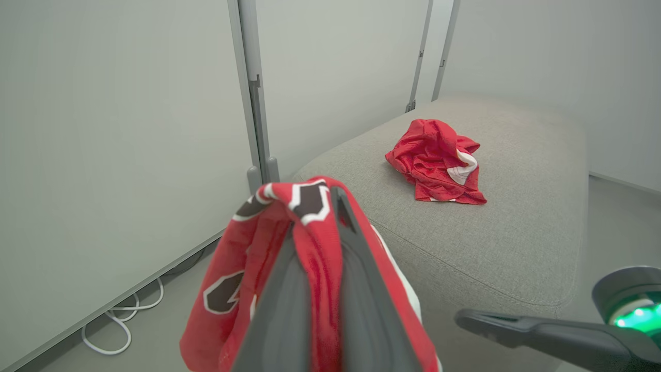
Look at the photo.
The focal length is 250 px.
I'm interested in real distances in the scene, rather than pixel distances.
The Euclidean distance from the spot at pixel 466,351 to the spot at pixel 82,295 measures 767 mm.
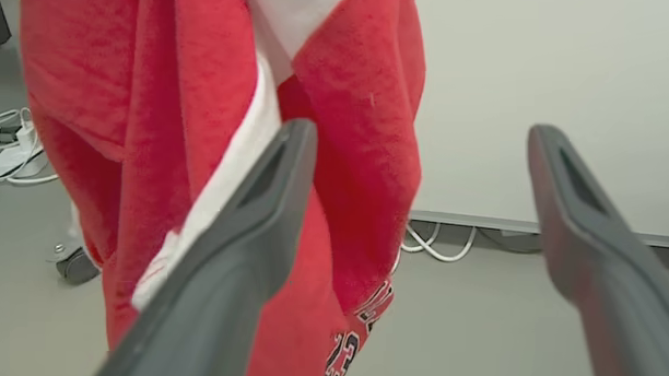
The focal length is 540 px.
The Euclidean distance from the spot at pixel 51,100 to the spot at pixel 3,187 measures 1232 mm.
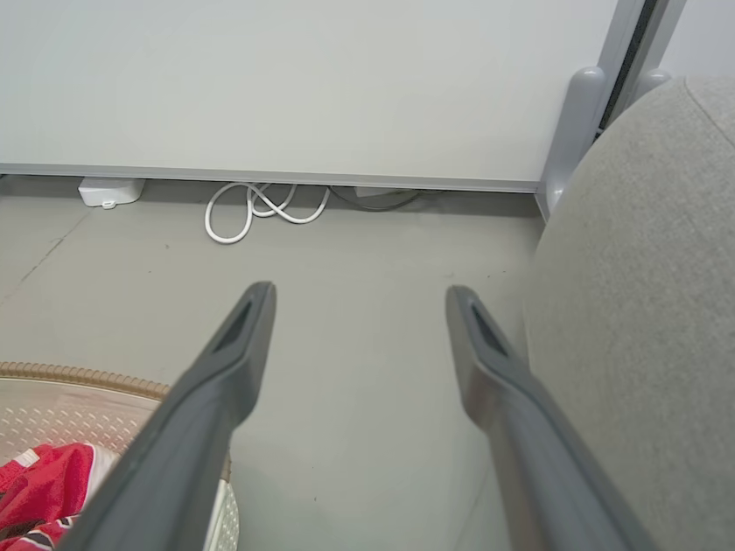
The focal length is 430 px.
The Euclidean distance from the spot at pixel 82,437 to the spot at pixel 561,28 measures 646 mm.
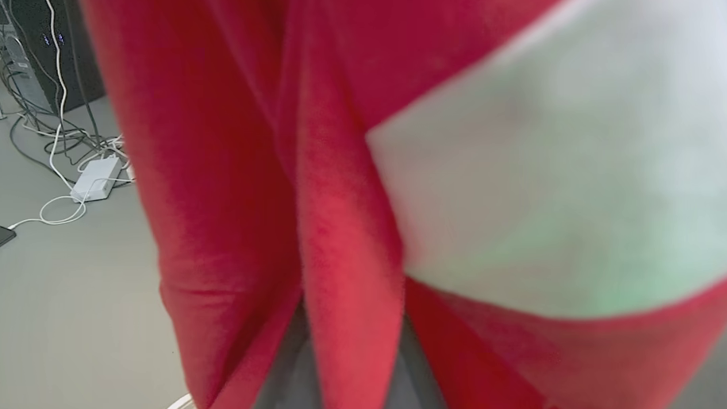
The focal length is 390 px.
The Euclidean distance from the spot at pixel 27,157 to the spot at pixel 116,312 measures 962 mm.
